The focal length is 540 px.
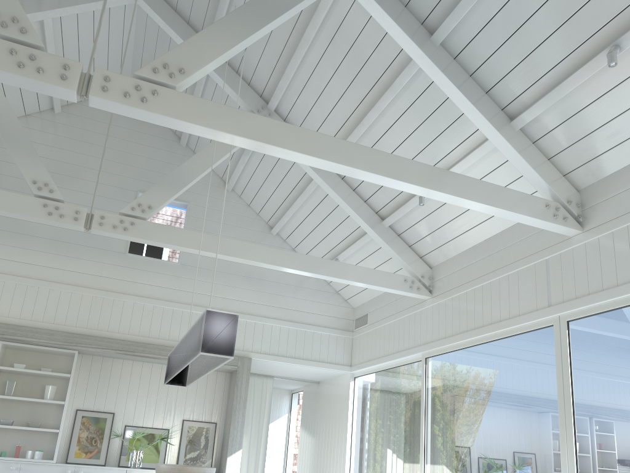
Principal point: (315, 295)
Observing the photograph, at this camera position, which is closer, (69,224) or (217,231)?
(69,224)

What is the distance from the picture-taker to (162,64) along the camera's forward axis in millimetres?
3570

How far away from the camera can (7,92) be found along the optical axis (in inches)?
279

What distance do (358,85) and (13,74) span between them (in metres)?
3.29

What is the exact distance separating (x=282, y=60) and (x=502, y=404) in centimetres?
427

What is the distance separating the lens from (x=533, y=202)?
14.8 ft

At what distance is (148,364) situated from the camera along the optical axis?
784 centimetres

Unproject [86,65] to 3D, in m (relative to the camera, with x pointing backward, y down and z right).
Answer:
(-7.39, -3.14, -3.11)

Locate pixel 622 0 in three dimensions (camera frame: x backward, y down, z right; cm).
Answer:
(-357, -194, 202)

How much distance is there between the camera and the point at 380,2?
4434 mm

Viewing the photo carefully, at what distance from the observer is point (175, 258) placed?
37.9 ft

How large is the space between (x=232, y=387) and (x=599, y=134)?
18.7 feet

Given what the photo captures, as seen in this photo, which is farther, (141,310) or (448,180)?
(141,310)

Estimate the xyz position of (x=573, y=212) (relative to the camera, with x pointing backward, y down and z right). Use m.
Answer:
(-4.66, -0.72, 2.22)

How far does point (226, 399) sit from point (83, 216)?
371cm

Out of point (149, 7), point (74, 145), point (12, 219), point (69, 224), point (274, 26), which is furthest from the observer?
point (74, 145)

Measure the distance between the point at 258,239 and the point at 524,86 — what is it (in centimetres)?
498

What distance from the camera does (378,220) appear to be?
671 centimetres

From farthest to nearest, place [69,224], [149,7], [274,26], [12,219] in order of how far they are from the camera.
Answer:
1. [12,219]
2. [149,7]
3. [69,224]
4. [274,26]

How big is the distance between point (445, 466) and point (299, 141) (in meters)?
3.94

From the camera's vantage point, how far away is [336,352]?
8595 mm

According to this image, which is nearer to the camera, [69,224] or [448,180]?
[448,180]

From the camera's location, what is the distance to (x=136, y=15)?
6970 mm
